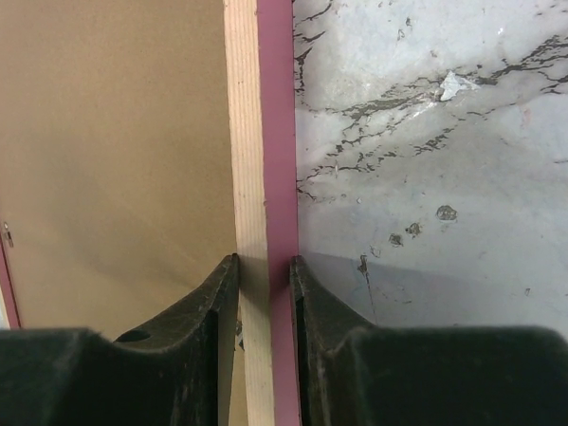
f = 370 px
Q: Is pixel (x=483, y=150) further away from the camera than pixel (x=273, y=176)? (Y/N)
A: N
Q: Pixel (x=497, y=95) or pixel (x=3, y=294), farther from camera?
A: pixel (x=3, y=294)
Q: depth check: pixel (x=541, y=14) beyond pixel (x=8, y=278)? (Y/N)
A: N
